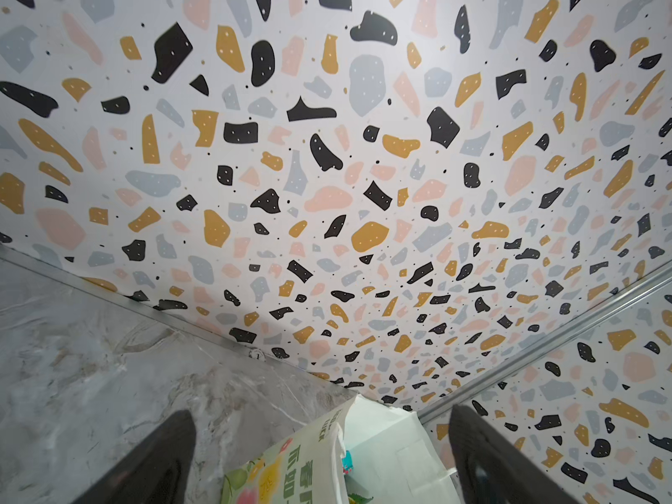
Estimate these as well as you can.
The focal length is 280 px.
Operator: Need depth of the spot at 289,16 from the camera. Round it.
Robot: Somewhere near 12 in.
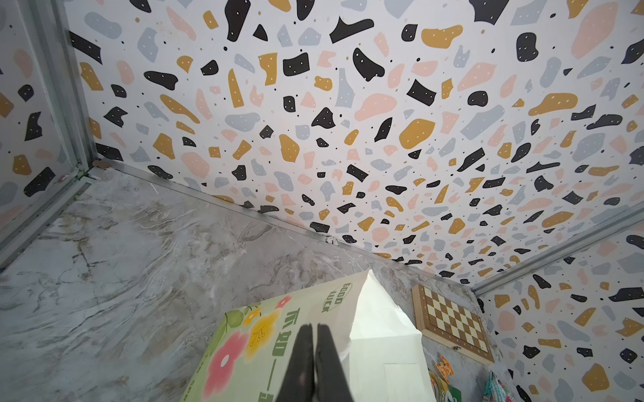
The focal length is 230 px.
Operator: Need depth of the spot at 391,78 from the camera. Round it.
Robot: Somewhere near 15 in.
